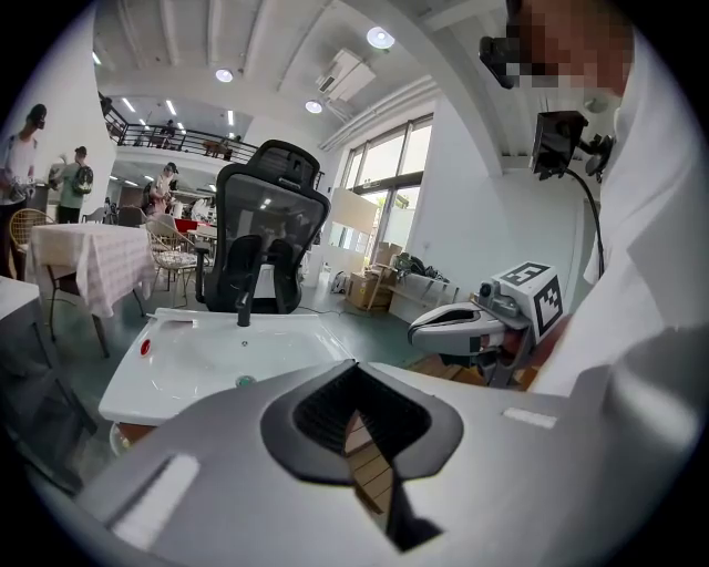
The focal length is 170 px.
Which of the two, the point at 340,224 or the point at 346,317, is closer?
the point at 346,317

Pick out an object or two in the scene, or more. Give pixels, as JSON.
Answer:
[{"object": "sink", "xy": [199, 356]}]

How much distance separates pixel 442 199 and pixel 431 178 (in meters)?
0.516

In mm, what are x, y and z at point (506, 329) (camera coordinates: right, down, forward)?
(171, 54, 144)

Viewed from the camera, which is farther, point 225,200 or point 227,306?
point 227,306

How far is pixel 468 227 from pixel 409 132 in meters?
3.253

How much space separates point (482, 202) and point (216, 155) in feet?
22.778

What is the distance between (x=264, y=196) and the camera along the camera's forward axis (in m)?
0.599

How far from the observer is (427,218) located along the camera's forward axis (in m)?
2.602

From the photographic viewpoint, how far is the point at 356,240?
362.4 cm

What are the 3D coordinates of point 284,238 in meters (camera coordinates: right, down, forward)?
(-0.334, -0.205, 0.768)

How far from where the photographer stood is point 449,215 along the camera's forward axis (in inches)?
89.50

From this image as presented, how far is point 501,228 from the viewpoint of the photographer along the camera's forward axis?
1.667 metres

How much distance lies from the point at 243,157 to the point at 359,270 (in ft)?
17.442

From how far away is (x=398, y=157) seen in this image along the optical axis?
11.780ft

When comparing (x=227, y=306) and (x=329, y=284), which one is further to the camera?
(x=329, y=284)

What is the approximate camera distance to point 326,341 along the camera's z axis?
1.850 ft

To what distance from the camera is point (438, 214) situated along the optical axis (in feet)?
7.972
